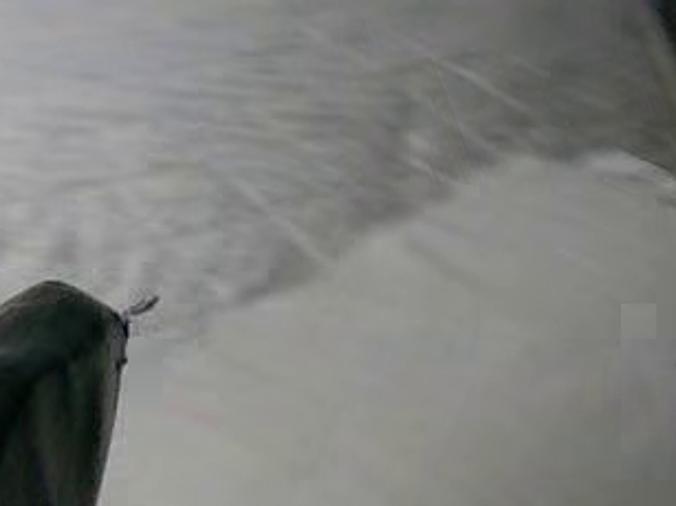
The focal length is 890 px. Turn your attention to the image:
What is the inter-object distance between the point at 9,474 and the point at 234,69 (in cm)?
92.4

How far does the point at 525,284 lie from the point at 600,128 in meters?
0.540

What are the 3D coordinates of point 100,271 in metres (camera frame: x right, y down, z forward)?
(-0.176, 0.015, 0.665)

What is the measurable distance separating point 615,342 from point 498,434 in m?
0.093

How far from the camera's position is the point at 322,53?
40.31 inches

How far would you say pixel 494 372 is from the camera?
37.8 centimetres

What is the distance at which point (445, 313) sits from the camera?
0.425 m

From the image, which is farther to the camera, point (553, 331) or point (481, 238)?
point (481, 238)

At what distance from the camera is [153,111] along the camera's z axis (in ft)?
2.873

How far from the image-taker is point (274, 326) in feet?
1.469

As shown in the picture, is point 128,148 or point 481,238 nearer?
point 481,238

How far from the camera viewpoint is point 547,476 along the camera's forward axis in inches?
13.04

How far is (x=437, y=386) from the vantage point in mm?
370

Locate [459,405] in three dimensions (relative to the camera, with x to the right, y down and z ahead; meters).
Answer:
(0.050, 0.063, 0.360)

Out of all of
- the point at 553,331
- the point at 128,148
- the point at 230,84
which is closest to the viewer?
the point at 553,331

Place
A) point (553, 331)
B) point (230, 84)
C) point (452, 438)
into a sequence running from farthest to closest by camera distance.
point (230, 84) → point (553, 331) → point (452, 438)

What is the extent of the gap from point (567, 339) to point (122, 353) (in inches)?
12.83

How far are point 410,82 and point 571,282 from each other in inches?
21.92

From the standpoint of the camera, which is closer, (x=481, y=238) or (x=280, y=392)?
(x=280, y=392)

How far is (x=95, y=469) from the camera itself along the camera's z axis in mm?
94

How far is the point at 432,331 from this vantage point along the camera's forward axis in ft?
1.347

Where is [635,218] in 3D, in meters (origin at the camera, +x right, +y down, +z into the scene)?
(0.175, -0.019, 0.522)

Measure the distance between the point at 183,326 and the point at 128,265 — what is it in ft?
0.272
